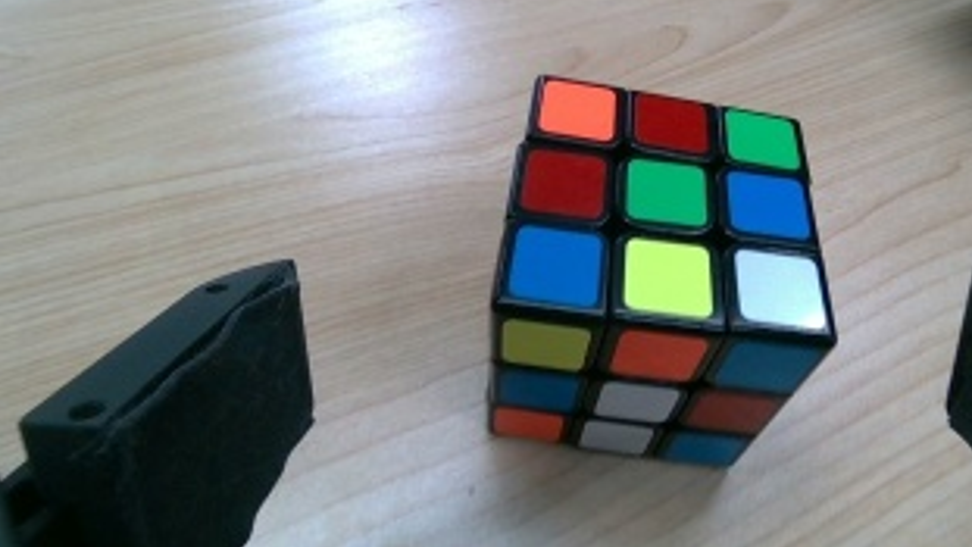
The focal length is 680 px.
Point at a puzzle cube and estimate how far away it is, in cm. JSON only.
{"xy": [661, 273], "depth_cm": 10.3}
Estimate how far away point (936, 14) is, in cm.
27.4
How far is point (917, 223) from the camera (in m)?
0.204
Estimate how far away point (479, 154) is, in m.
0.203
